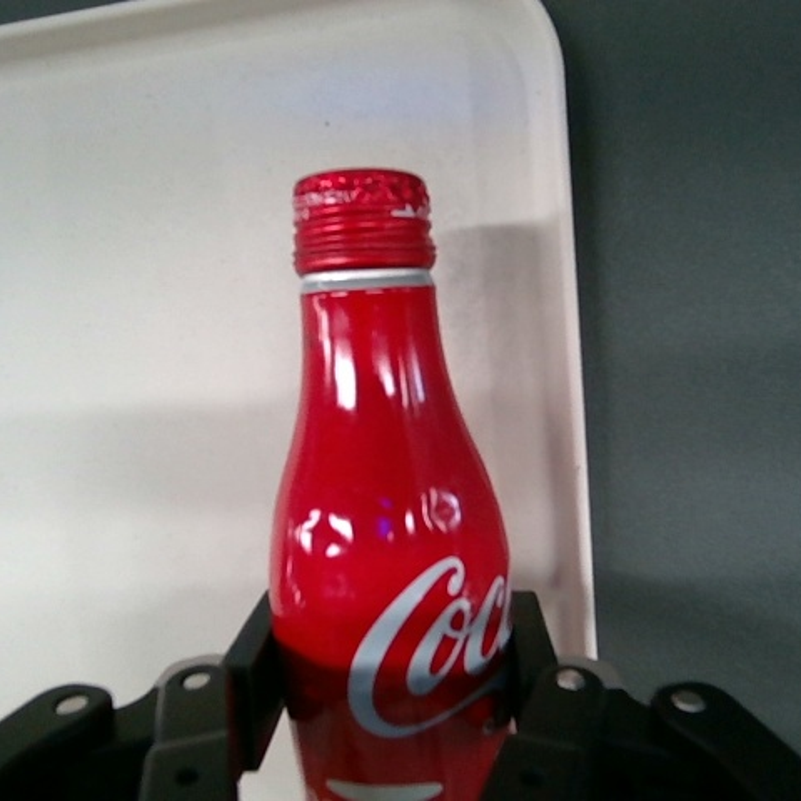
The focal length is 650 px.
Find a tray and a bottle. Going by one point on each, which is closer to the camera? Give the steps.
Tray: pixel (97, 166), depth: about 20.2 cm
Bottle: pixel (389, 584), depth: about 11.6 cm
Comparison: 11.6 < 20.2
Answer: bottle
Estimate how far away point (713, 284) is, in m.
0.176
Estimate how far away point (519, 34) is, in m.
0.177
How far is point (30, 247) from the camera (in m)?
0.209
